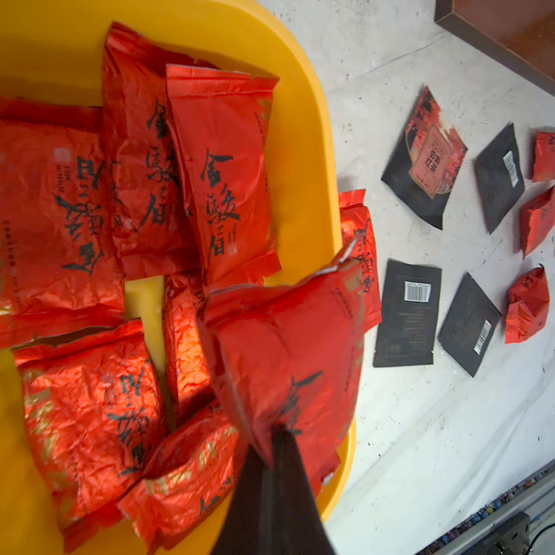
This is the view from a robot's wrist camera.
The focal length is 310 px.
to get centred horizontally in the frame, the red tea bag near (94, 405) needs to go right.
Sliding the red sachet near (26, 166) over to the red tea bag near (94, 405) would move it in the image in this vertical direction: down.
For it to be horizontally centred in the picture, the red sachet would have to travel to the right.
